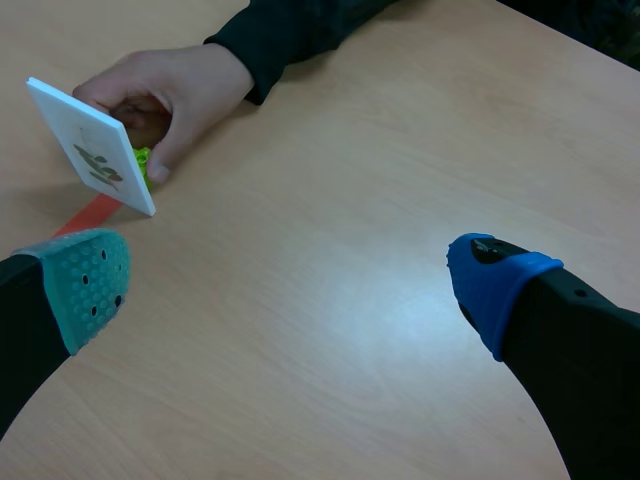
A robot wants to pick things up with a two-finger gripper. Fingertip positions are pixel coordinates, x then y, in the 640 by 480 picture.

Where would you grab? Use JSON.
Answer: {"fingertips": [[33, 117], [145, 158]]}

